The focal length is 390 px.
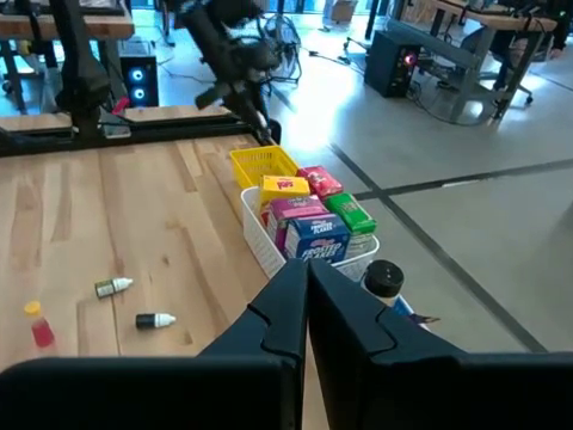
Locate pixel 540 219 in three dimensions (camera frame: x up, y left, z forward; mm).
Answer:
(-25, -1513, 2338)

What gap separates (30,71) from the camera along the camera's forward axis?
2822 millimetres

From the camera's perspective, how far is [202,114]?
3.164 ft

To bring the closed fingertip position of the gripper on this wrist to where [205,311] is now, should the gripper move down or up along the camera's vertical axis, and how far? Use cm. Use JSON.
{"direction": "down", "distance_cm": 11.3}

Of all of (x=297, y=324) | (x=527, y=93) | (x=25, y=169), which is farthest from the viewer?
(x=527, y=93)

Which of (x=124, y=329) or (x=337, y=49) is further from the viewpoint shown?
(x=337, y=49)

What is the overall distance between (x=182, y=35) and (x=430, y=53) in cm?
261.7

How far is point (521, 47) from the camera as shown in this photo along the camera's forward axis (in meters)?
3.06

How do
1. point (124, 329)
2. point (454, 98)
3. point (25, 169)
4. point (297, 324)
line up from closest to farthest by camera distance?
point (297, 324)
point (124, 329)
point (25, 169)
point (454, 98)

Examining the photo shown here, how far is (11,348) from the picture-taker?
0.45 m

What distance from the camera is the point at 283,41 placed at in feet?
11.12

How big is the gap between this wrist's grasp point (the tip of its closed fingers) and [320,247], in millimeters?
391

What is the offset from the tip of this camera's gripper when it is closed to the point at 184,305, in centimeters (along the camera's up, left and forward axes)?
(-10.5, 14.7, 41.8)

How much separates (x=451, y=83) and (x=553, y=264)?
186.3 centimetres

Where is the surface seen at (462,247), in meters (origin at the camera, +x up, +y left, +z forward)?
(-0.170, -0.914, 2.036)

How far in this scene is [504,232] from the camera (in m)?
2.19

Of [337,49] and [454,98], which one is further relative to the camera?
[337,49]

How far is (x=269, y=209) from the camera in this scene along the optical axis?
0.54 metres

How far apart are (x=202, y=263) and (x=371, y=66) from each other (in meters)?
3.48

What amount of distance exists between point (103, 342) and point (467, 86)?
130.83 inches

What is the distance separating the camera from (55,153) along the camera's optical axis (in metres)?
0.77

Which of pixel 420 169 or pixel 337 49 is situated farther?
pixel 337 49

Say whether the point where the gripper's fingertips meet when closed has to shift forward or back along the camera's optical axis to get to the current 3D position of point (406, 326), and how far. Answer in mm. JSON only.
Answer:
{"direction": "back", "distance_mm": 42}

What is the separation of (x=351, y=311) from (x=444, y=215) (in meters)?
2.34

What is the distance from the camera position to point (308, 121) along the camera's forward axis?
2976 millimetres

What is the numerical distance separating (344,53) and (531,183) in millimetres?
2535

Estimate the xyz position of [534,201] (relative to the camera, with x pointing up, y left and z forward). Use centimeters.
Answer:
(8.7, -157.1, 248.6)
